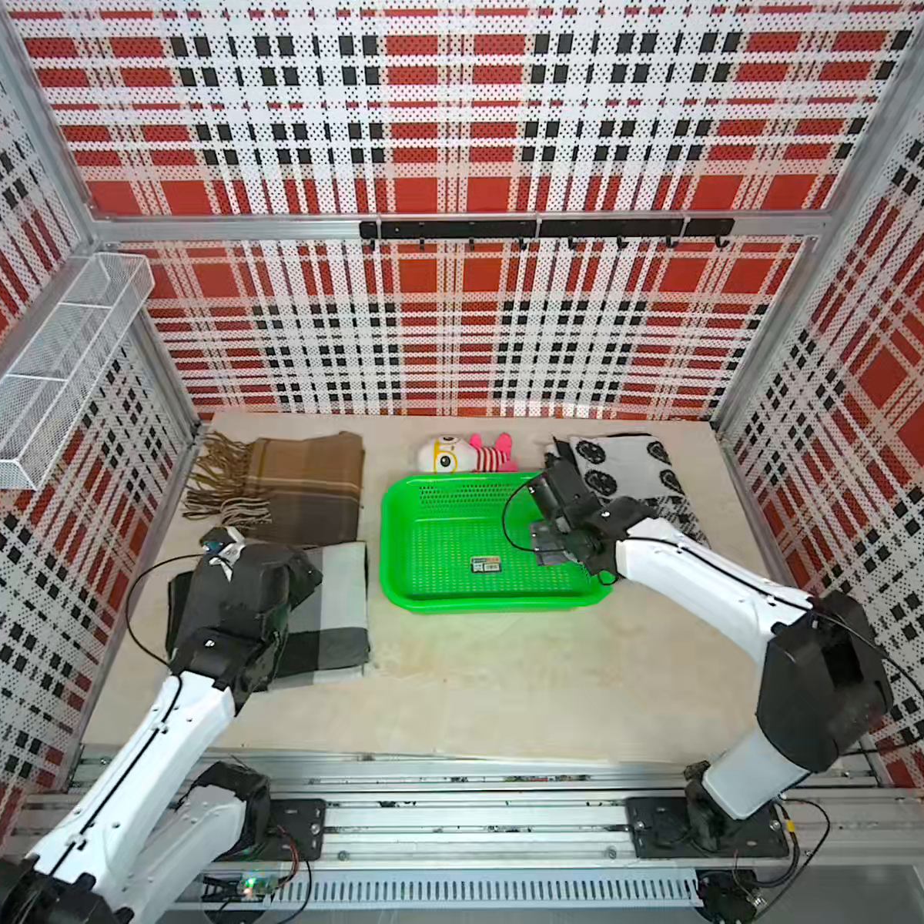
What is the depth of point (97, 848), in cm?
41.5
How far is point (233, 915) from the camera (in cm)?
69.5
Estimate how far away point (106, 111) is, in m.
0.80
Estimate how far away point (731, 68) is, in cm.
76.5
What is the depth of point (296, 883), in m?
0.71
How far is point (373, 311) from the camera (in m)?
1.07
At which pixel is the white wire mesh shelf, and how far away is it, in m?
(0, 446), 0.690 m
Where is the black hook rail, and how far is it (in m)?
(518, 230), 0.903 m
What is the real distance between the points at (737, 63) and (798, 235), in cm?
31.4
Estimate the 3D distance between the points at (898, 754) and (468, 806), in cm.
63.1
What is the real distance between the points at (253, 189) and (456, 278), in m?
0.36
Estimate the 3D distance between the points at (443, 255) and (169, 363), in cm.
60.4
